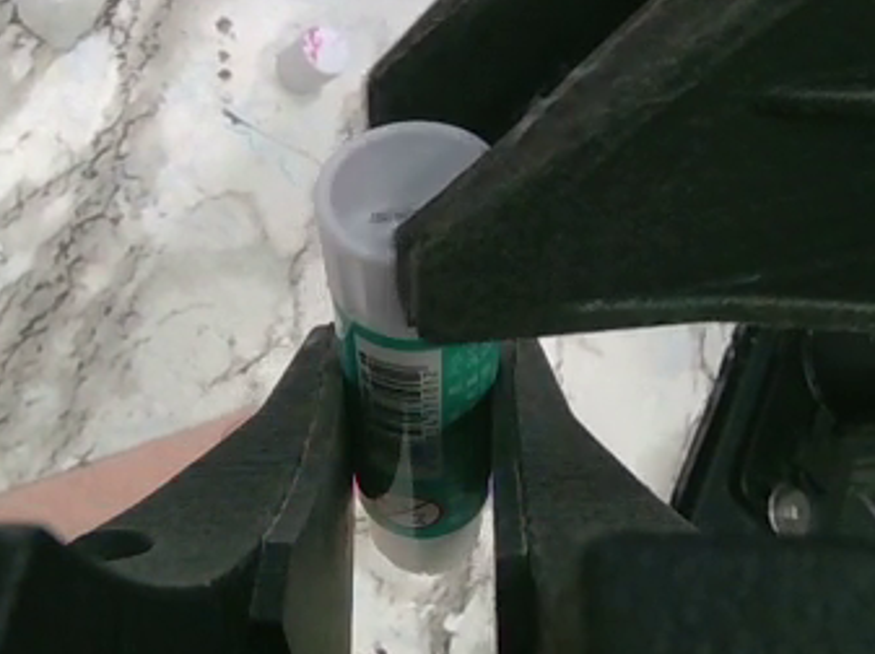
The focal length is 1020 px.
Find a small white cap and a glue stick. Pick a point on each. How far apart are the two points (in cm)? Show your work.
Small white cap: pixel (393, 167), depth ≈ 10.5 cm
Glue stick: pixel (421, 395), depth ≈ 11.5 cm
Gap in the image plane ≈ 2.5 cm
Depth gap = 11.5 - 10.5 = 1.0 cm
Straight-line distance = √(gap in the image plane² + depth gap²) = √(2.5² + 1.0²) = 2.7 cm
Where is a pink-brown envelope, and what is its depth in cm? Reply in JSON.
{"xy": [86, 496], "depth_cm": 30.1}
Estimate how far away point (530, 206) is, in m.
0.086
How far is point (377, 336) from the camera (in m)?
0.108
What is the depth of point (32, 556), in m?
0.037
